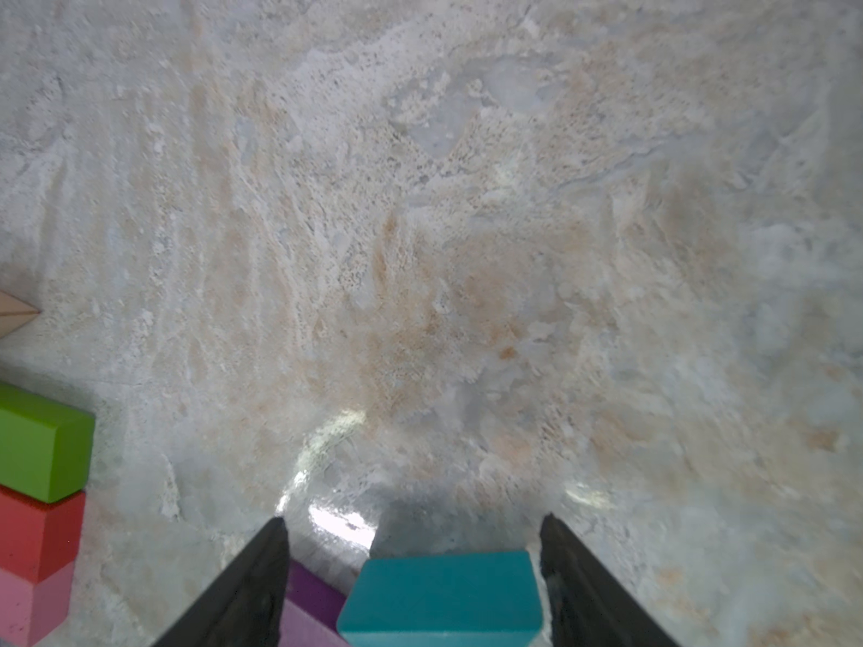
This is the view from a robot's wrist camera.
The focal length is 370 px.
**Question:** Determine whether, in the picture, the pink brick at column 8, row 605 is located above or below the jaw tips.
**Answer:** In the picture, the pink brick at column 8, row 605 is below the jaw tips.

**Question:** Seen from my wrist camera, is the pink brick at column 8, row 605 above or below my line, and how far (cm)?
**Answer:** 6.9 centimeters down.

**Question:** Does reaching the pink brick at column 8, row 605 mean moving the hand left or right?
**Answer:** Left, that's it.

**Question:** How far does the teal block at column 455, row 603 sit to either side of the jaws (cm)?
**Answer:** From here, 1.0 centimeters right.

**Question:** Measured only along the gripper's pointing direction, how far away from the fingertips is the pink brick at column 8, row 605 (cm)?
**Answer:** Roughly 2.0 centimeters.

